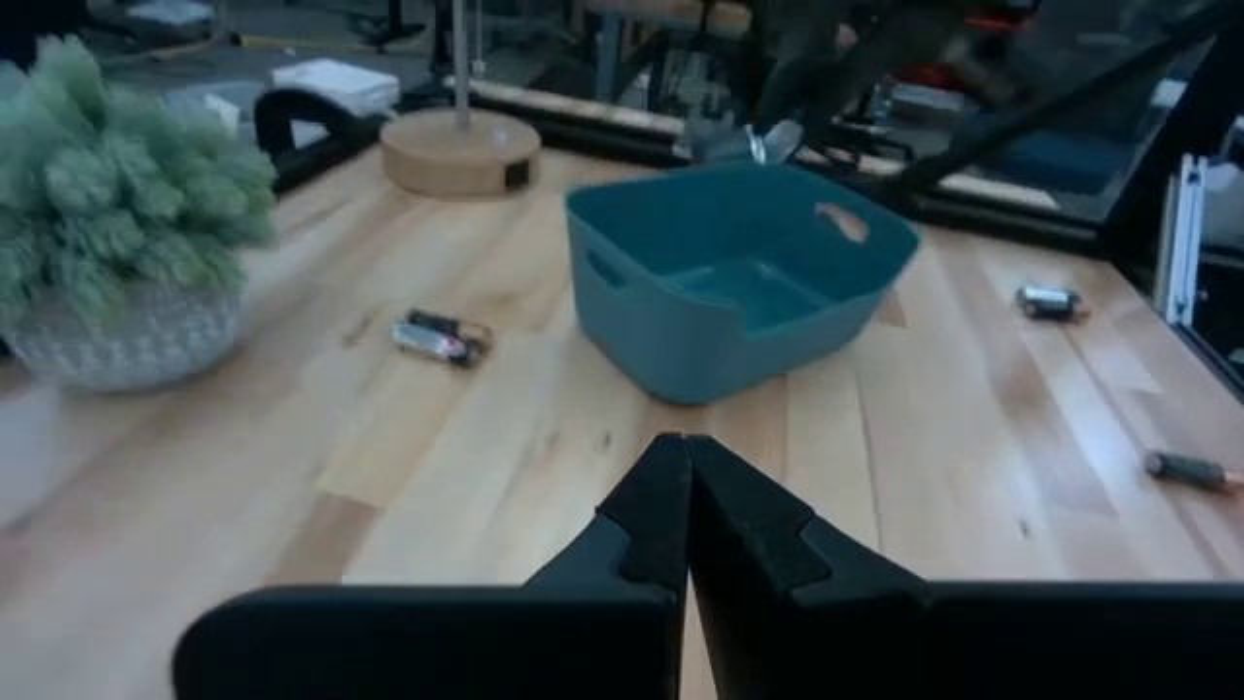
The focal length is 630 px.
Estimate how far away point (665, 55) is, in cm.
295.5
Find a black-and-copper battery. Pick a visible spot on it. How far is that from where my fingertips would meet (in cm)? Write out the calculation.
Where the fingertips would meet: pixel (686, 466), depth ≈ 11.0 cm
Black-and-copper battery: pixel (1046, 302), depth ≈ 48.6 cm
Forward = object depth - fingertip depth = 48.6 - 11.0 = 37.6 cm
Right of the fingertips ≈ 31.6 cm
Down from the fingertips ≈ -6.1 cm
Straight-line distance = sqrt(forward^2 + right^2 + down^2) = sqrt(37.6^2 + 31.6^2 + (-6.1)^2) = 49.5 cm
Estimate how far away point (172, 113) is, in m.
0.282
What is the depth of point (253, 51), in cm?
355.7
